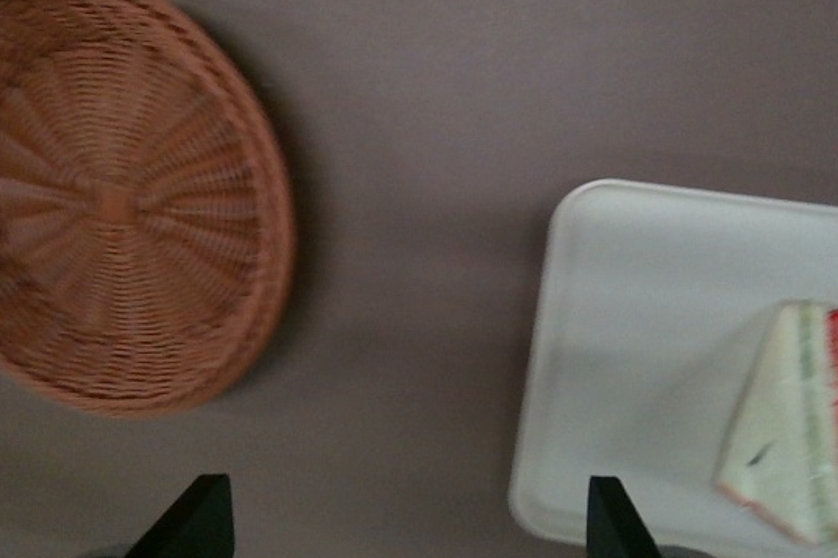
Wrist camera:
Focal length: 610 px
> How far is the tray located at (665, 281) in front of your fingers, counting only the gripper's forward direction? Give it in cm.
23.1 cm
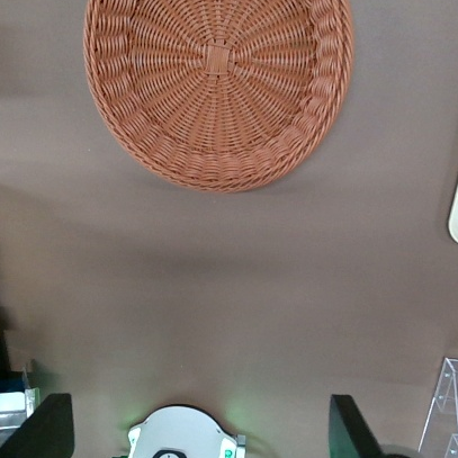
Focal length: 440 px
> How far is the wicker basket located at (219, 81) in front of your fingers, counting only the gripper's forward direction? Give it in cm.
39.2 cm
